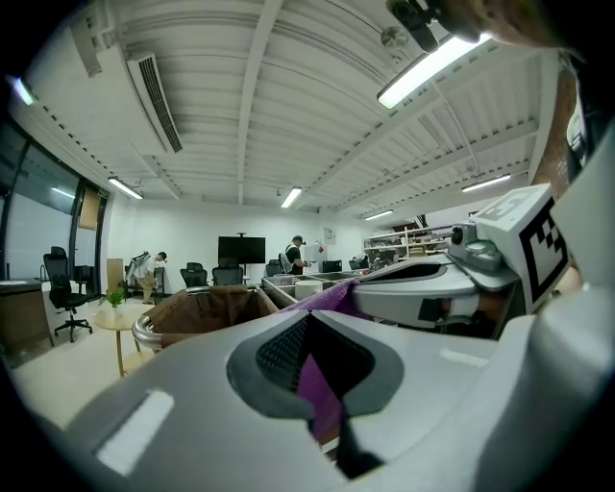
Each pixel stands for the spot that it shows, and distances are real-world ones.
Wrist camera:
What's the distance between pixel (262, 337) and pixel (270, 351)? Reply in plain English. About 0.8 cm apart.
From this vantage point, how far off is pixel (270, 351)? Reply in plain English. About 6.4 cm from the camera.
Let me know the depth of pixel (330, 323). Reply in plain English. The depth is 8.2 cm.
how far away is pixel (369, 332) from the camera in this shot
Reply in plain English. Depth: 6.7 cm.
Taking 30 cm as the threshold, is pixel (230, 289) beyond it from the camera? yes
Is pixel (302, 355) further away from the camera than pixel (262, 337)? yes
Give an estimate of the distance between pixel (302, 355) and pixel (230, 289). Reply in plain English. My estimate is 57.6 cm.
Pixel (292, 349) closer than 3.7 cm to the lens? no
